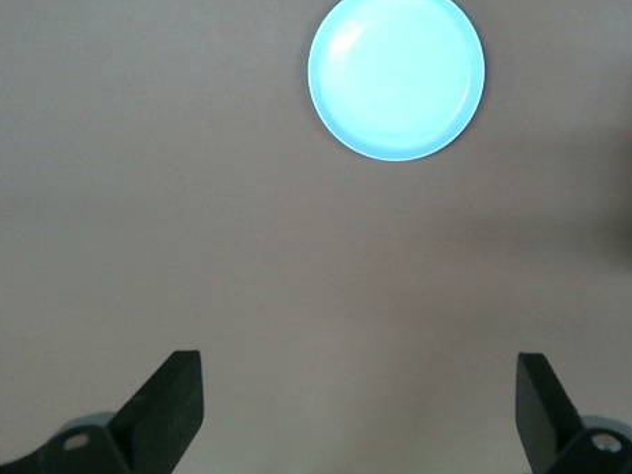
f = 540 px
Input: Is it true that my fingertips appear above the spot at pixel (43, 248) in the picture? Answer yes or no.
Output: No.
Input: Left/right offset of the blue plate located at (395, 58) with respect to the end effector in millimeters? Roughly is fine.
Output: Estimate: 13 mm to the right.
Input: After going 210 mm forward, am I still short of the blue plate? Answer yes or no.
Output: yes
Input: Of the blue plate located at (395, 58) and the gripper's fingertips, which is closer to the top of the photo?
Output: The blue plate located at (395, 58) is closer to the top edge than the gripper's fingertips.
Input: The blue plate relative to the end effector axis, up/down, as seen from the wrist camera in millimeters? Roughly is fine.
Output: 156 mm up in the wrist view.
